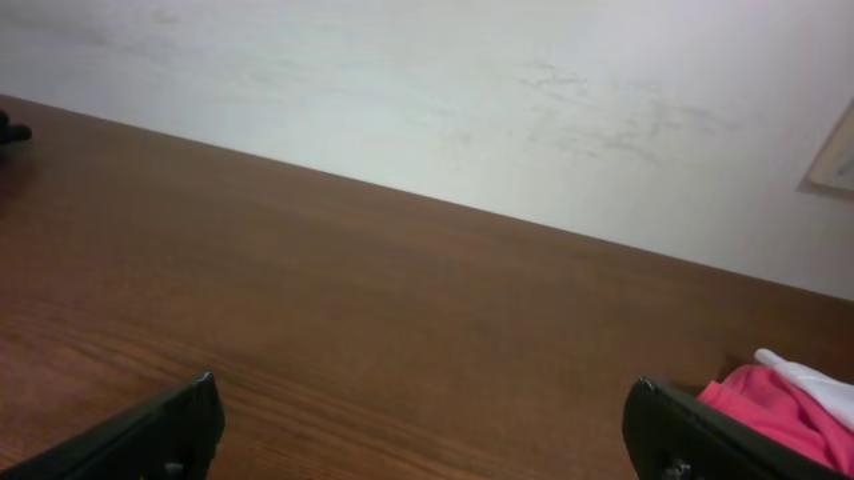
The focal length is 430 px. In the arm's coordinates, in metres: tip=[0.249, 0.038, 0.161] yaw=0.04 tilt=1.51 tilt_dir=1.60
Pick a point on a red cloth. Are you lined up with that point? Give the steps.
Red cloth: pixel (757, 398)
Spot straight below the gripper: below the picture
Offset right in the picture ~ 0.300 m
Offset up in the picture ~ 0.182 m
Picture right, in the arm's axes = (cos(yaw), sin(yaw)) = (cos(0.04), sin(0.04)) = (0.999, 0.040)
Picture up, in the arm's axes = (-sin(yaw), cos(yaw)) = (-0.040, 0.999)
Move = offset right * picture right + offset up * picture up = 0.300 * (0.999, 0.040) + 0.182 * (-0.040, 0.999) = (0.292, 0.194) m
Target = tip + move = (0.249, 0.038) + (0.292, 0.194) = (0.541, 0.232) m
Distance to move = sqrt(0.292**2 + 0.194**2) = 0.351 m
Lined up (within 0.02 m)? 0.351 >= 0.02, so no
